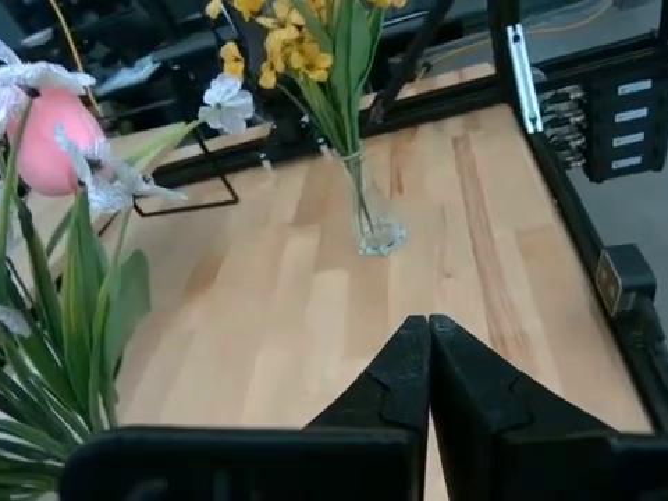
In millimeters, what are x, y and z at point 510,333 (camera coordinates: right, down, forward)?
(158, 74, 392)

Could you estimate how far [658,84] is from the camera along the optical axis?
625mm

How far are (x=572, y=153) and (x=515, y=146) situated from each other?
21.6cm

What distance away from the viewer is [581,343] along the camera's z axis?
1.185 feet

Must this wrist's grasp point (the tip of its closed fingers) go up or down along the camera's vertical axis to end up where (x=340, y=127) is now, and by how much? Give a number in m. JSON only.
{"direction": "up", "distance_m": 0.135}

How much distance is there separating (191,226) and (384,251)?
1.150 feet

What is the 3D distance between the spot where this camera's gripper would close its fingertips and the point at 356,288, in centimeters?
39.4

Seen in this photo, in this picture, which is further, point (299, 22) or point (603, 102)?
point (603, 102)

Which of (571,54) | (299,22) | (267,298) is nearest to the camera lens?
(299,22)

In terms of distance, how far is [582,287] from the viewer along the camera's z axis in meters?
0.400

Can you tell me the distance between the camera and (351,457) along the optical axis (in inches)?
1.35

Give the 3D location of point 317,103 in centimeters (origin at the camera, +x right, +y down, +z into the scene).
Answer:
(-1.3, -12.9, 40.0)

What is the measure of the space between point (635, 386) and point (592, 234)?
0.168 metres

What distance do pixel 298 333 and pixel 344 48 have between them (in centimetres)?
28.2

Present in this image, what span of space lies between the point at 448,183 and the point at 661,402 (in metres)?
0.357

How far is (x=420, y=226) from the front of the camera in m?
0.541

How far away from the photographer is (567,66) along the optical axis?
0.664 metres

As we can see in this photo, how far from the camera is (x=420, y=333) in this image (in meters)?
0.089

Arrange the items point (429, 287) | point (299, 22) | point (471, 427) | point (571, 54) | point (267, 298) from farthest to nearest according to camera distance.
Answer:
1. point (571, 54)
2. point (267, 298)
3. point (429, 287)
4. point (299, 22)
5. point (471, 427)

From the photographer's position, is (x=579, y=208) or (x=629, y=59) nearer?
(x=579, y=208)

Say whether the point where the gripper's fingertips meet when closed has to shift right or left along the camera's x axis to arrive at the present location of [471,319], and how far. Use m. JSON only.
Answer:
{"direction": "right", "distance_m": 0.111}

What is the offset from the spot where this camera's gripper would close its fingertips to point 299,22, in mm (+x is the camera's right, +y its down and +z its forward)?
(-44, -188, 227)

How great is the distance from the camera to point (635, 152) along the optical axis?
696 millimetres

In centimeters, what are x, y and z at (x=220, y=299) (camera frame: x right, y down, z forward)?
(-14.0, 6.2, 57.1)

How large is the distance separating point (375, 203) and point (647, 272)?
288 millimetres

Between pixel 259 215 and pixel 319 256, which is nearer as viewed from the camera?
pixel 319 256

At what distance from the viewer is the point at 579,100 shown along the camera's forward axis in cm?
67.8
